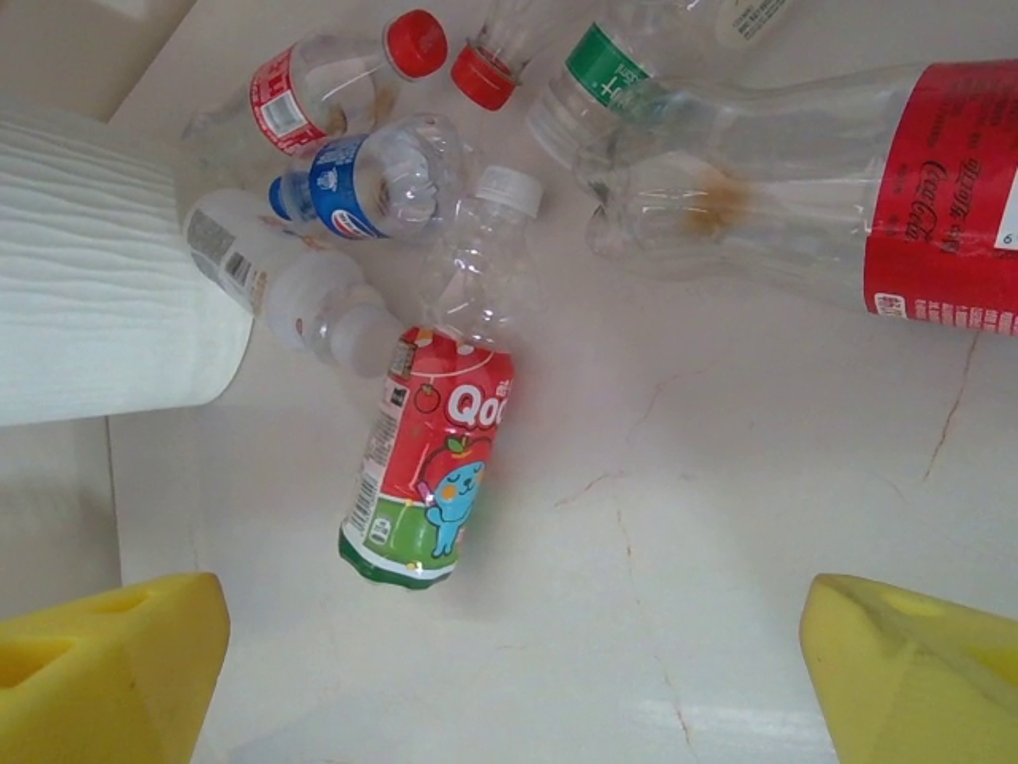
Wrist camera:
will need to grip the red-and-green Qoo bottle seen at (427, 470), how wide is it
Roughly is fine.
Roughly 6 cm.
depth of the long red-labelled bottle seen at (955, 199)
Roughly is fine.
Roughly 15 cm.
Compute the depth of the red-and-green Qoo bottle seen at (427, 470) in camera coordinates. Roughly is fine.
Roughly 29 cm.
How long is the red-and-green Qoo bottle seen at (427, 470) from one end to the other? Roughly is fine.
Roughly 12 cm.
